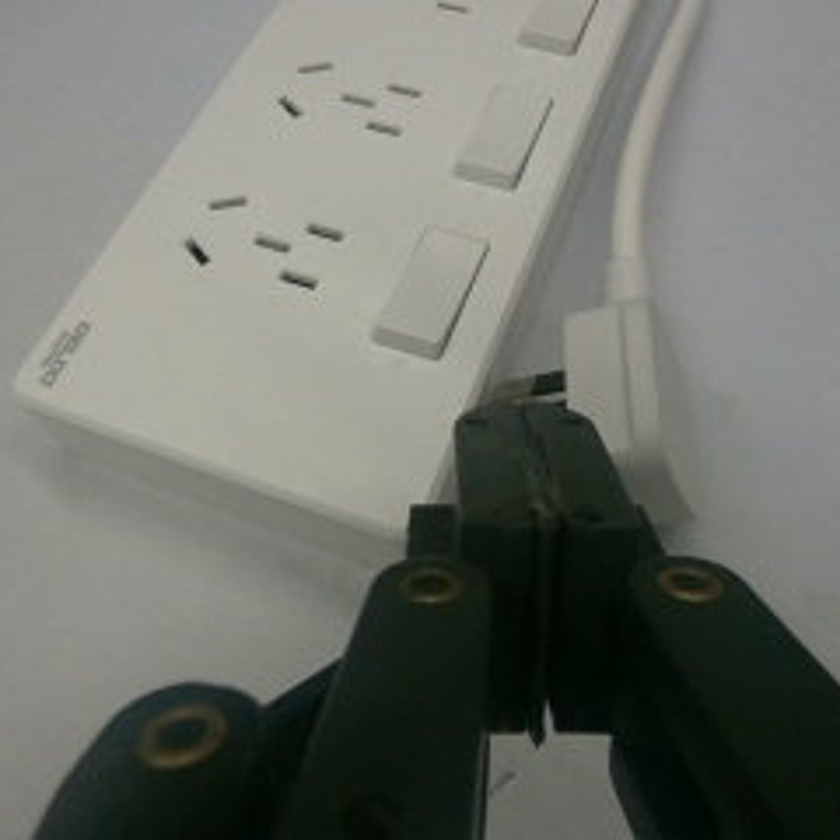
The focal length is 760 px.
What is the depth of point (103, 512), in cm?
15.9
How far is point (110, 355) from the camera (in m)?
0.148
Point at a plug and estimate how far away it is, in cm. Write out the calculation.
Location: (624, 386)
Opposite edges: (606, 307), (653, 519)
Apparent span = sqrt((653 - 606)^2 + (519 - 307)^2) = 217 px
True span ≈ 3.9 cm
Distance = focal length * true span / apparent span = 760 * 3.9 / 217 = 13.7 cm
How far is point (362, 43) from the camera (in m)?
0.184
